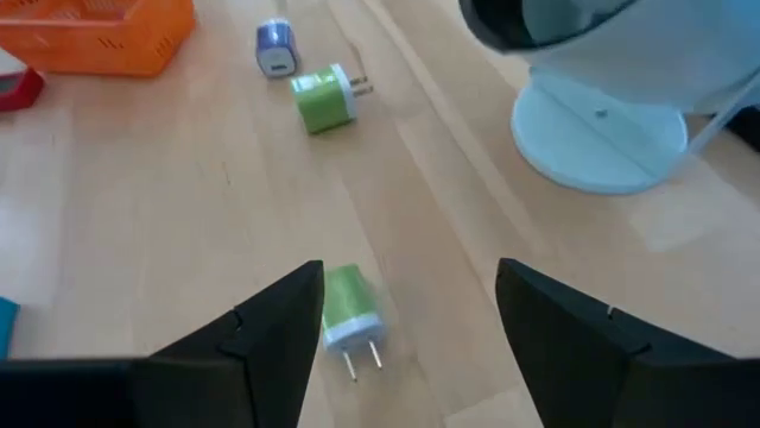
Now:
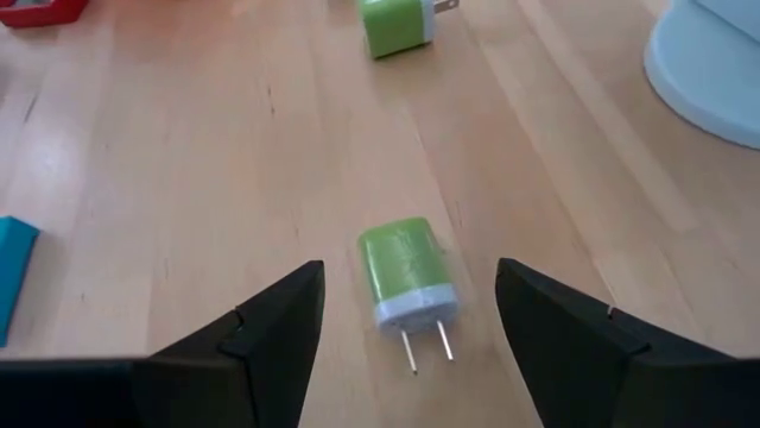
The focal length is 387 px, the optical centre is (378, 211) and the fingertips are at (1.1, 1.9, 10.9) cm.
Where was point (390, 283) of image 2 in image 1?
[332, 315]
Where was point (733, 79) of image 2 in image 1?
[566, 142]
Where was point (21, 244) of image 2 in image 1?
[3, 318]
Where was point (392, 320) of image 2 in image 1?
[335, 343]
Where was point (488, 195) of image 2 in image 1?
[404, 239]
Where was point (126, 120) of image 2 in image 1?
[92, 198]
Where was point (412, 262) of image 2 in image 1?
[348, 297]
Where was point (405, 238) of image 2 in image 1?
[342, 279]
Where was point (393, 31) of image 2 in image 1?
[322, 113]
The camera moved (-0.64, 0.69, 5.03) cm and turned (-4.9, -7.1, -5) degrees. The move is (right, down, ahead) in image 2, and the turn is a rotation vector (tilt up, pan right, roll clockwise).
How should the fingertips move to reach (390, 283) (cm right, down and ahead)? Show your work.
In image 1: (332, 315)
Lens distortion: small
With the camera's turn undone = (332, 315) rotated by (4.9, 7.1, 5) degrees = (373, 277)
Shift in x = 373 - 390 = -17 px
Pixels from centre = 373 - 378 = -5 px
Depth = (focal length * move right - pixels from centre * move ahead) / shift = (387 * (-0.64) - (-5) * 5.03) / (-17) = (-247.68 - (-25.15)) / (-17) = -222.53 / (-17) = 13.1 cm
Right of the camera = (x - centre x) * depth / focal length = (390 - 378) * 13.1 / 387 = 0.4 cm
Down from the camera = (y - centre y) * depth / focal length = (283 - 211) * 13.1 / 387 = 2.4 cm
From the fingertips = (right, down, depth) - fingertips = (0.4, 2.4, 13.1) - (1.1, 1.9, 10.9) = (-0.7, 0.5, 2.2) cm
Between the fingers? no
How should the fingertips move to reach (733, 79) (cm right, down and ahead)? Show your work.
In image 1: (566, 142)
Lens distortion: small
With the camera's turn undone = (566, 142) rotated by (4.9, 7.1, 5) degrees = (641, 121)
Shift in x = 641 - 733 = -92 px
Pixels from centre = 641 - 378 = 263 px
Depth = (focal length * move right - pixels from centre * move ahead) / shift = (387 * (-0.64) - 263 * 5.03) / (-92) = (-247.68 - 1322.89) / (-92) = -1570.57 / (-92) = 17.1 cm
Right of the camera = (x - centre x) * depth / focal length = (733 - 378) * 17.1 / 387 = 15.7 cm
Down from the camera = (y - centre y) * depth / focal length = (79 - 211) * 17.1 / 387 = -5.8 cm
From the fingertips = (right, down, depth) - fingertips = (15.7, -5.8, 17.1) - (1.1, 1.9, 10.9) = (14.6, -7.7, 6.2) cm
Between the fingers? no
